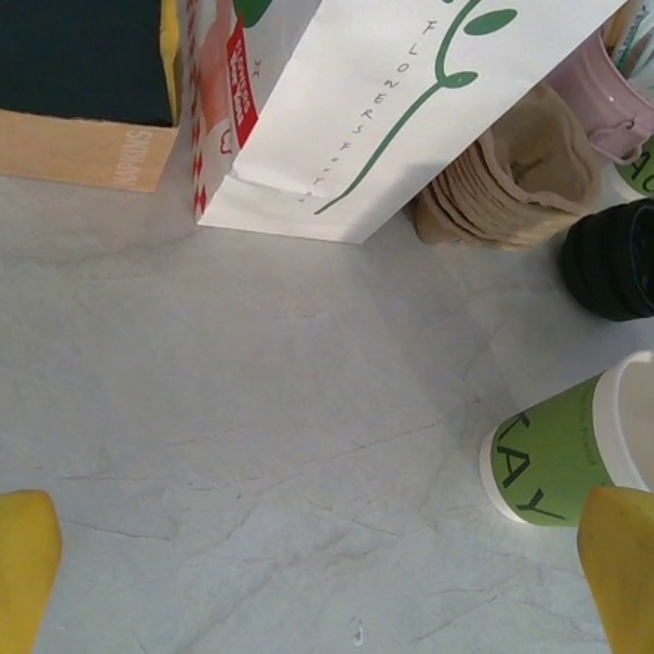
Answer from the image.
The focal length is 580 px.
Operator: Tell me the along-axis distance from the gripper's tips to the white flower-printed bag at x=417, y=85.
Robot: 19.3 cm
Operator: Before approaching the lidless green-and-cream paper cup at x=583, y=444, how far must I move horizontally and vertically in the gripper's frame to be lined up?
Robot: 13.0 cm right / 11.2 cm down
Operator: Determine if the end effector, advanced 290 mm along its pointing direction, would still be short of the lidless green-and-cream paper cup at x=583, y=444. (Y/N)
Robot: N
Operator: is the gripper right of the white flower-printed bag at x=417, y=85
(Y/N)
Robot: N
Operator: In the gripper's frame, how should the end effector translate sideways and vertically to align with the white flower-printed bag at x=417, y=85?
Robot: 4.4 cm right / 4.7 cm up
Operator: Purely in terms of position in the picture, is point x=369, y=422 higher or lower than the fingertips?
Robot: higher
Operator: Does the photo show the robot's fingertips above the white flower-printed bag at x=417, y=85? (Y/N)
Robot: N
